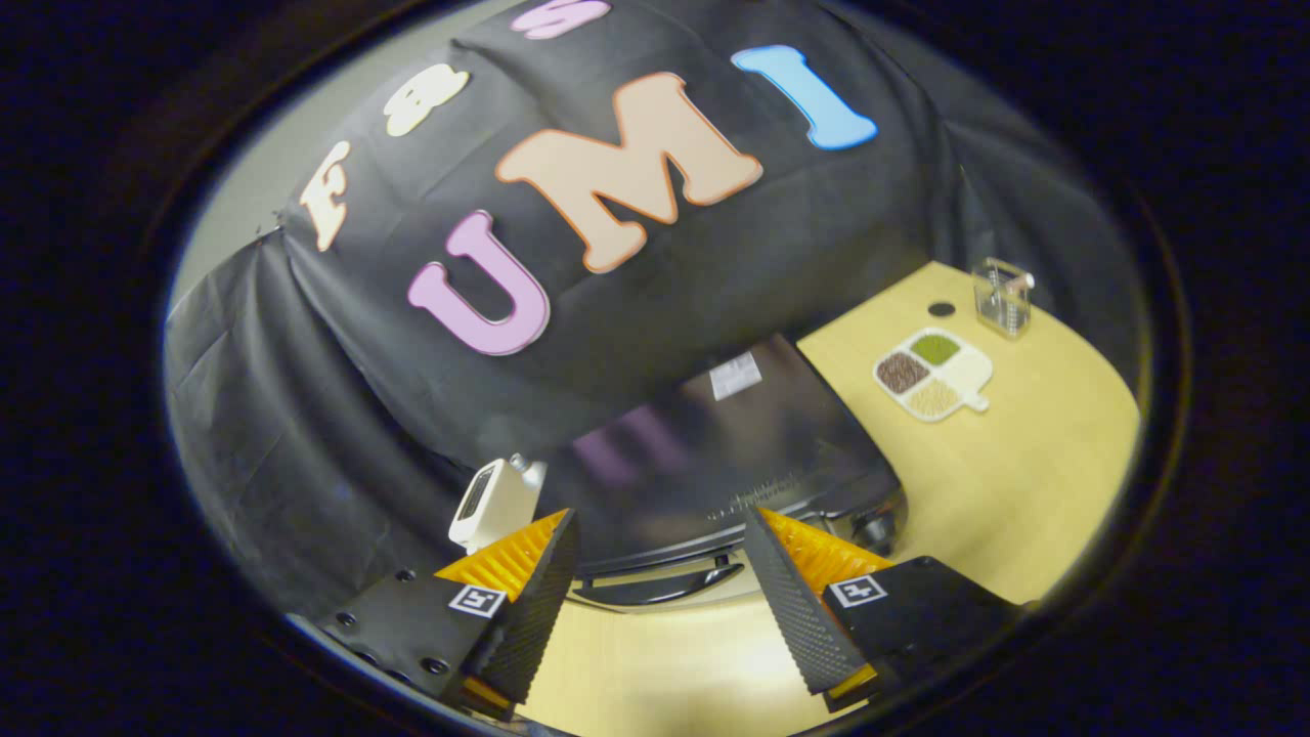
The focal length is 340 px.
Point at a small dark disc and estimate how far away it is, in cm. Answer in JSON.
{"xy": [941, 308], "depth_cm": 44.9}
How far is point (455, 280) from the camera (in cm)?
54.8
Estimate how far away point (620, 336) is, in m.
0.625
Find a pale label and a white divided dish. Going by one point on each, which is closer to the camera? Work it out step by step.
Pale label: at (736, 375), depth ≈ 32.3 cm
White divided dish: at (933, 374), depth ≈ 36.5 cm
Depths: 32.3 < 36.5
Closer to the camera: pale label
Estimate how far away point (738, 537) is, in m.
0.181
